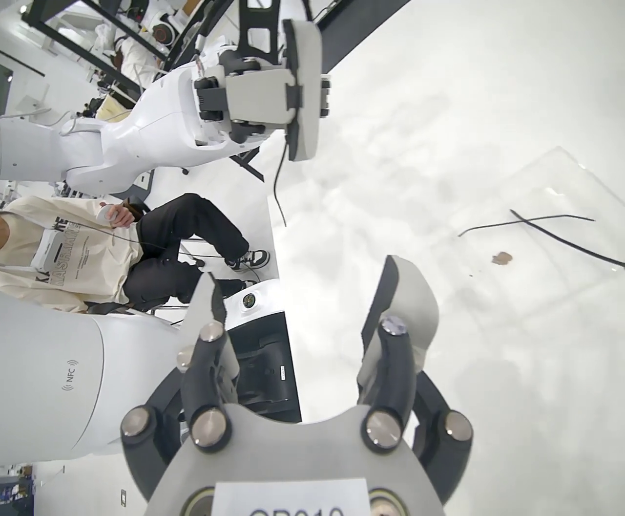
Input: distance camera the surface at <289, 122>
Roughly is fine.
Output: 11 centimeters
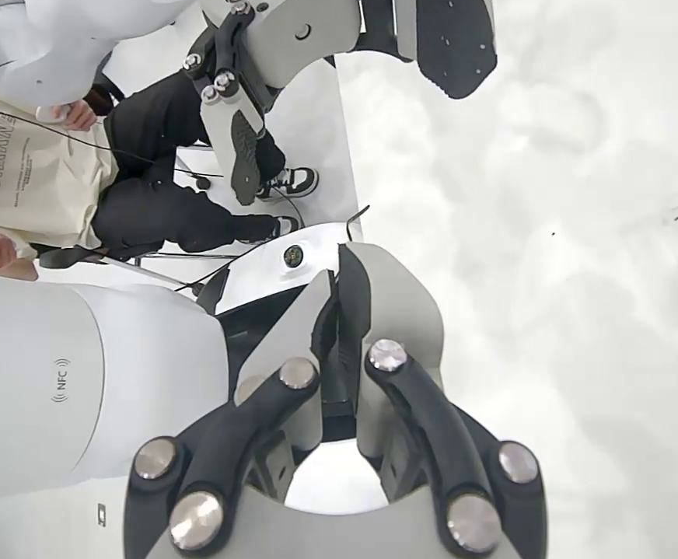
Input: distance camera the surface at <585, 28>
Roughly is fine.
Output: 24 centimeters
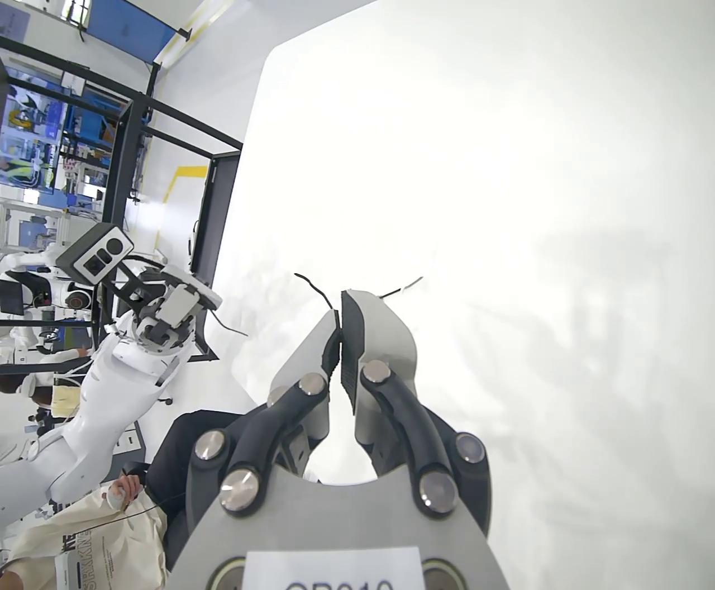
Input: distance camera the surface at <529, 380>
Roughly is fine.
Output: 20 centimeters
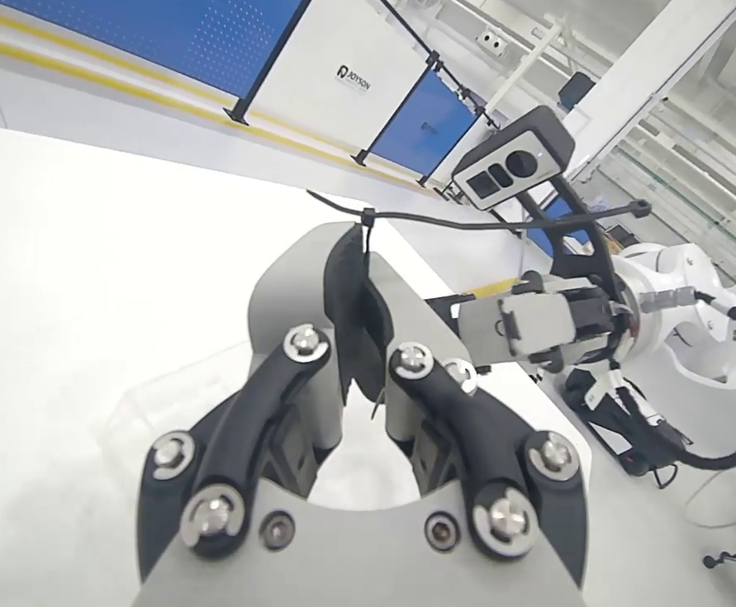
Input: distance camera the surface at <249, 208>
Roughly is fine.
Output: 48 centimeters
